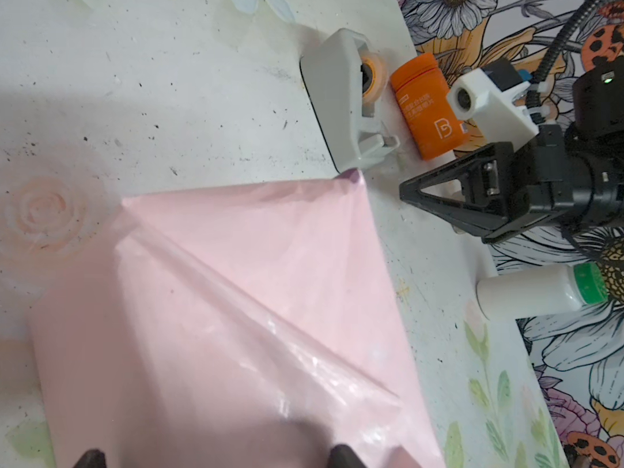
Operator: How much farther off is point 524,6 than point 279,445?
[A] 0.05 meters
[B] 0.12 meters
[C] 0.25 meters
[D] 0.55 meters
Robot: D
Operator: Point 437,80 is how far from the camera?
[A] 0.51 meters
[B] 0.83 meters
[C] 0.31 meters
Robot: A
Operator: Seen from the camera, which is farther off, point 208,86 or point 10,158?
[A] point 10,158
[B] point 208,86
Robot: B
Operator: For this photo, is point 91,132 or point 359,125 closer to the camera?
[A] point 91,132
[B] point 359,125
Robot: A
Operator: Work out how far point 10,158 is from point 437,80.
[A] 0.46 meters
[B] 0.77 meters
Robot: A
